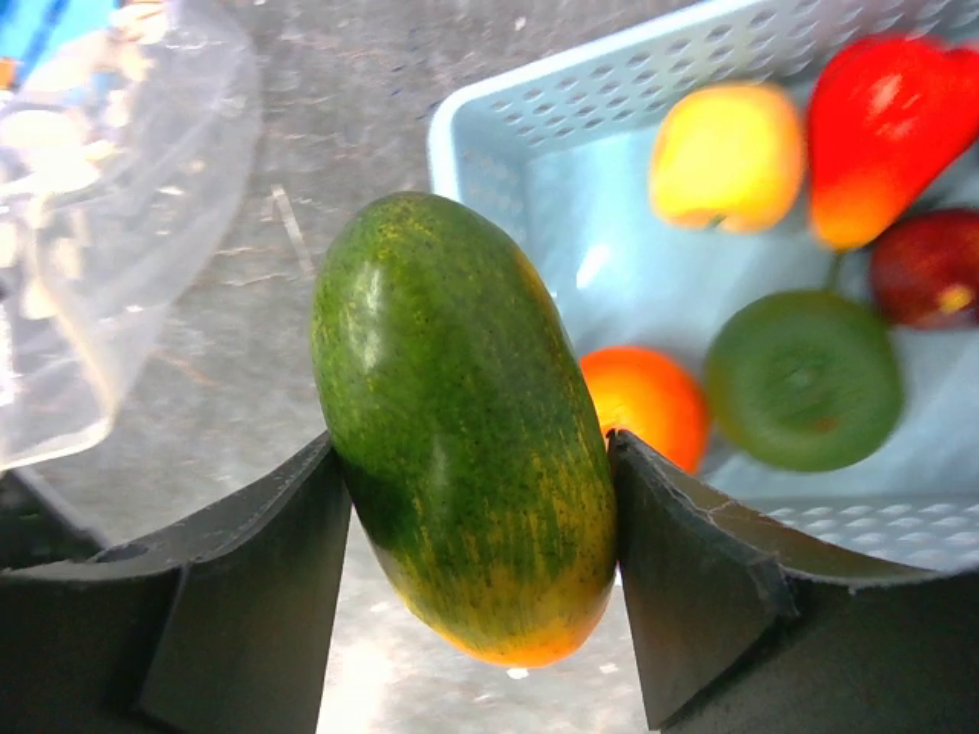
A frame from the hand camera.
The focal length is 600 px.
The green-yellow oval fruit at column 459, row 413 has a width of five centimetres.
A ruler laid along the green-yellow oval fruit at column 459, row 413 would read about ten centimetres.
